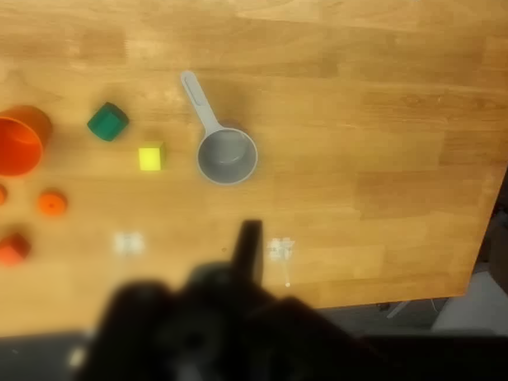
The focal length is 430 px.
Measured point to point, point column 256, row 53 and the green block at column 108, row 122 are 220mm apart.
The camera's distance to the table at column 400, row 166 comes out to 719mm.
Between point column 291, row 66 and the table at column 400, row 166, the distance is 260mm.
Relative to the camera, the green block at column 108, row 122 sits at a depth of 584mm.
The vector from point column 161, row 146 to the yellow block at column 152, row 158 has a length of 21mm.
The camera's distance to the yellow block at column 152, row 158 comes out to 622mm.
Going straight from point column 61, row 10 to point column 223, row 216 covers 362mm.
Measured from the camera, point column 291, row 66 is 619mm away.
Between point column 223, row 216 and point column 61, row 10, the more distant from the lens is point column 223, row 216.
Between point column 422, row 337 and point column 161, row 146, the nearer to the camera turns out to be point column 422, row 337.
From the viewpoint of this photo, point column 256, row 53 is 605mm away.
